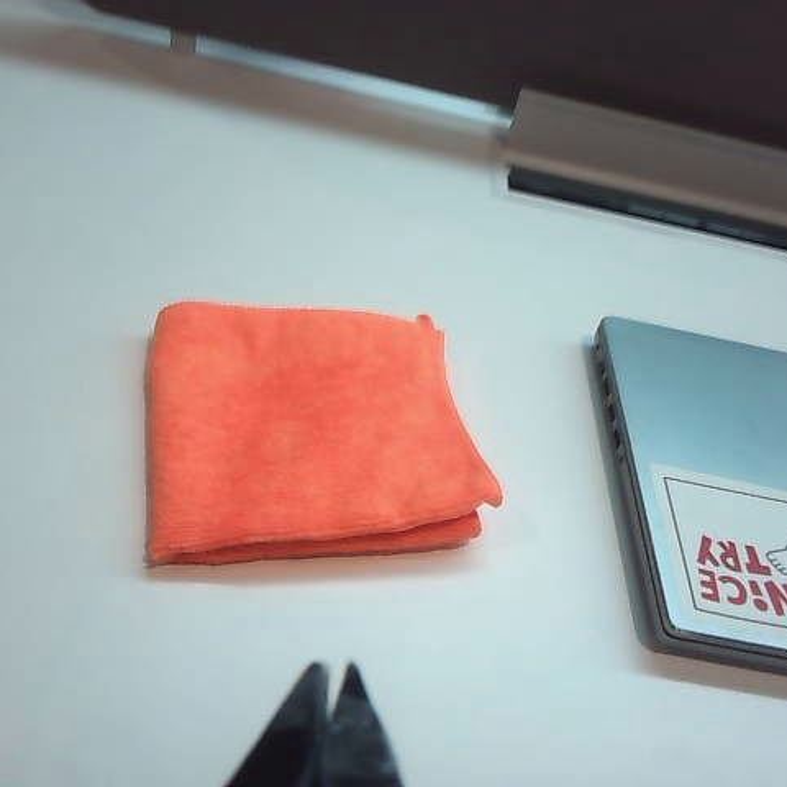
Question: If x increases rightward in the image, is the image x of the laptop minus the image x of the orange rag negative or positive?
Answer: positive

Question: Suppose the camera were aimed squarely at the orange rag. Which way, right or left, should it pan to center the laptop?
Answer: right

